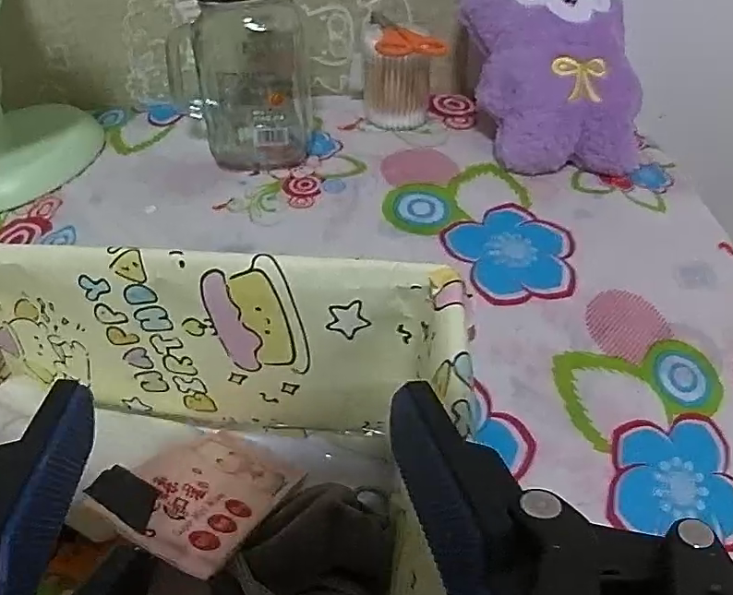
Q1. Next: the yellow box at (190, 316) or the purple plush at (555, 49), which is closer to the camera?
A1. The yellow box.

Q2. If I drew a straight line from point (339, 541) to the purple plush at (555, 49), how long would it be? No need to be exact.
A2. About 14in.

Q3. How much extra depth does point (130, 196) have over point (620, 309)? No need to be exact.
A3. About 3in.

